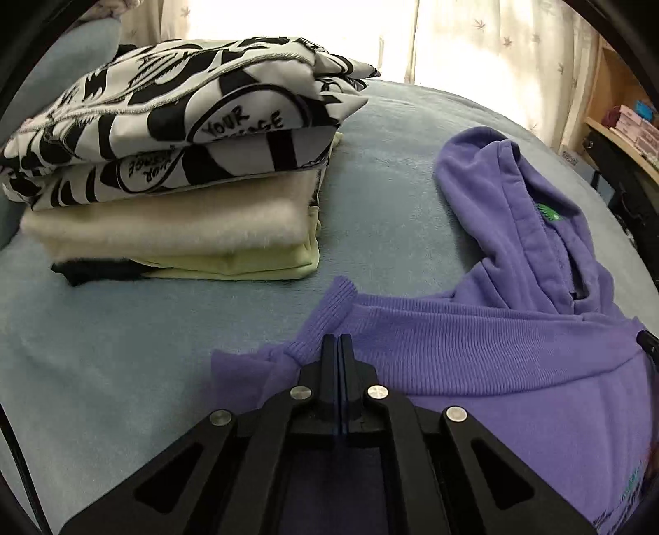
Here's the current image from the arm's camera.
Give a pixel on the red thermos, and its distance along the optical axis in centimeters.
red thermos not found
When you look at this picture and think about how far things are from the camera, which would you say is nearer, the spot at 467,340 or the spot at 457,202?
the spot at 467,340
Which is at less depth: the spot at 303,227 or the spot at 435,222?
the spot at 303,227
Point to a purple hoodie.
515,358
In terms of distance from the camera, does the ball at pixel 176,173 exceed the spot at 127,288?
not in frame
